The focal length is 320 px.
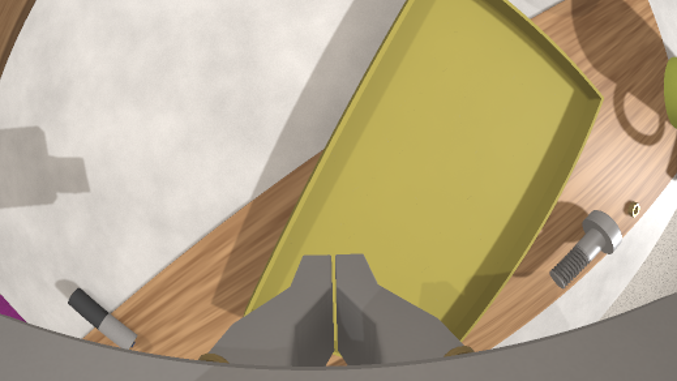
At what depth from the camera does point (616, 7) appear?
0.164 metres

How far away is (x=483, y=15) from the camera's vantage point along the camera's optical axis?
16.4 centimetres

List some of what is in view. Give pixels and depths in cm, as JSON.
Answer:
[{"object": "tray", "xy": [444, 154], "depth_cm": 18.5}, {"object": "nut", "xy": [633, 209], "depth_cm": 20.7}, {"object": "battery", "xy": [102, 319], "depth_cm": 18.8}, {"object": "bolt", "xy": [588, 247], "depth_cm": 18.9}]

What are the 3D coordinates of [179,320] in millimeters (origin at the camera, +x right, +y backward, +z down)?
(-122, -206, 98)

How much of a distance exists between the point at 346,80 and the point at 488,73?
90 mm

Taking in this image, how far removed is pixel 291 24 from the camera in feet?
0.538

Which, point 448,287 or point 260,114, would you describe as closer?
point 260,114

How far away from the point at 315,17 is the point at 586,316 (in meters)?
0.370

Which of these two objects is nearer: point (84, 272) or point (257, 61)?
point (257, 61)

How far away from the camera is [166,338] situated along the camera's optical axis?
0.211m

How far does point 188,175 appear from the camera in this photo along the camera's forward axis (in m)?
0.182

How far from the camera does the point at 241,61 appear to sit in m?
0.167

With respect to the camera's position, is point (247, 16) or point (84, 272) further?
point (84, 272)

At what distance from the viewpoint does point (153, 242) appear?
191 millimetres

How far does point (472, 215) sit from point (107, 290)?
0.926 ft

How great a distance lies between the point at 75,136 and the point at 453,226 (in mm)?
271

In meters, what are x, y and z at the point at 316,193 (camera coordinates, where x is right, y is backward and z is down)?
(-0.013, -0.186, 0.002)

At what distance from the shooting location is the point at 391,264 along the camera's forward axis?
202mm
